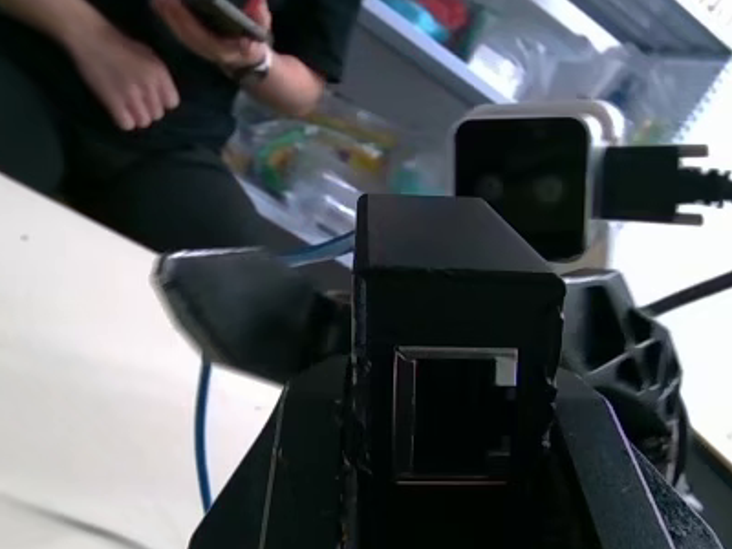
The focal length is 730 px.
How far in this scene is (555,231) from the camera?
20.4 cm

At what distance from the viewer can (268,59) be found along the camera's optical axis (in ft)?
3.04

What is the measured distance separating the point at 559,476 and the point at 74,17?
94.0 cm

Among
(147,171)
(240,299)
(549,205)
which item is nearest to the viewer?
(240,299)

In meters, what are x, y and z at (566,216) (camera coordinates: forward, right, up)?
(0.202, 0.056, 0.016)

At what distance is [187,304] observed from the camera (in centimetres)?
13.3

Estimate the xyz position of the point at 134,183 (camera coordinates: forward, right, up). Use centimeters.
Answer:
(92.5, -29.6, 11.6)

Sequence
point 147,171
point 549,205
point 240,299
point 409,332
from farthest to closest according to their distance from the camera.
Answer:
1. point 147,171
2. point 549,205
3. point 240,299
4. point 409,332

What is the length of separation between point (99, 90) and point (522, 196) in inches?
31.49

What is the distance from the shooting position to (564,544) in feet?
0.24

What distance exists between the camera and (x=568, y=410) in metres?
0.09

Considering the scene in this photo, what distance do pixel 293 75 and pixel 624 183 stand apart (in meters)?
0.87

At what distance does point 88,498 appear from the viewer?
1.078ft

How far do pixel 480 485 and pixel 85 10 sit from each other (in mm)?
945

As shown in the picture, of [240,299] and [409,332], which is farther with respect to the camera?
[240,299]

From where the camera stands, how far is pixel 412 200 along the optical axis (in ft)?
0.34

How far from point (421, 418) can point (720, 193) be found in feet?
0.48

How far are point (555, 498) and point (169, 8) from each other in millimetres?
914

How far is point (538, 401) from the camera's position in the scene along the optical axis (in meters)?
0.08

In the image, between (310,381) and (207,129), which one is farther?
(207,129)

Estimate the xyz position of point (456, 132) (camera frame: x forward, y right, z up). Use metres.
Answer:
(0.210, 0.026, 0.041)

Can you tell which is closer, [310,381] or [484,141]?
[310,381]

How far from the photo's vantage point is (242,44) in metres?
0.88
